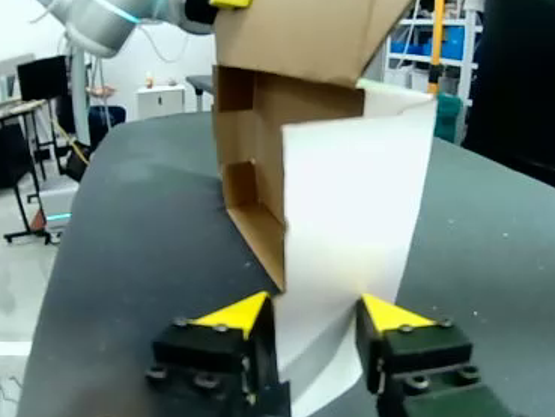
**Question:** The surface at (163, 289) is how far from the camera in m?
**Answer:** I'd say 0.209 m.

**Question:** The surface at (214, 264) is how far from the camera in m?
**Answer:** I'd say 0.241 m.

**Question:** The surface at (197, 60) is how far from the camera in m?
**Answer:** I'd say 2.952 m.

**Question:** The surface at (375, 148) is how far from the camera in m?
**Answer:** I'd say 0.095 m.

**Question:** The surface at (160, 77) is how far from the camera in m?
**Answer:** I'd say 2.868 m.

**Question:** The surface at (358, 143) is how far from the camera in m?
**Answer:** I'd say 0.090 m.

**Question:** Measure the surface at (214, 264) to the surface at (358, 143), straight line. I need it in m.
**Answer:** Looks like 0.179 m.

**Question:** Judge whether the surface at (89, 115) lies more than 0.9 m away from the camera. (Y/N)
**Answer:** Y

